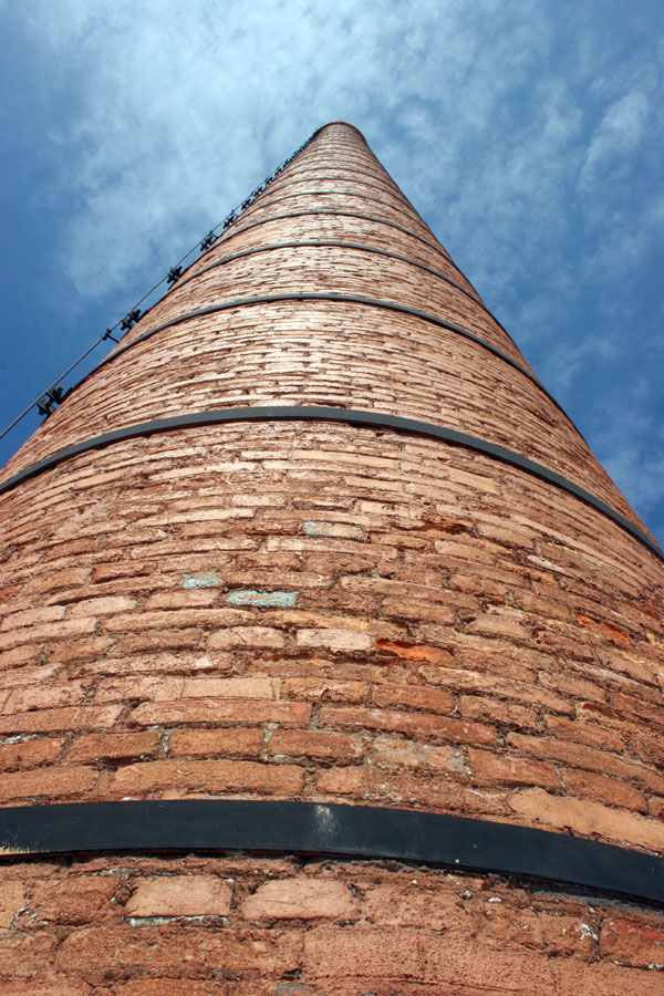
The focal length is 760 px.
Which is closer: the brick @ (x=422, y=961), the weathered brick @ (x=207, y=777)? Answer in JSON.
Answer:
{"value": "brick"}
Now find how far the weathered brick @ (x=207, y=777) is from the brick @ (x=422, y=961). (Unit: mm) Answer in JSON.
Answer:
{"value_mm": 340}
